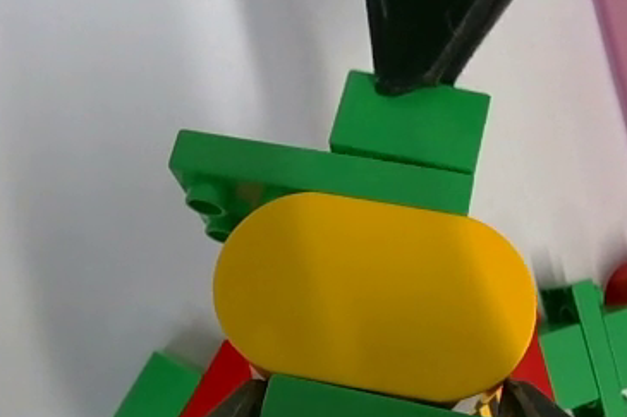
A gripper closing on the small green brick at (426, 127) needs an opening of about 1.5 cm.
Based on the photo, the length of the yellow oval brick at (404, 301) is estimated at 6.0 cm.
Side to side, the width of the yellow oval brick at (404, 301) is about 3.5 cm.
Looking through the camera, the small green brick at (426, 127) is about 13.4 cm away.
